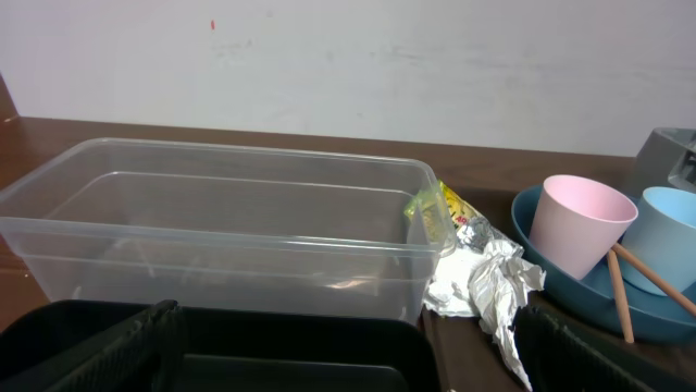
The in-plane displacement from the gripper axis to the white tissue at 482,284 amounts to 10.5 centimetres to the right and 11.3 centimetres down.
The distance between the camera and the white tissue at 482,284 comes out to 28.0 centimetres.
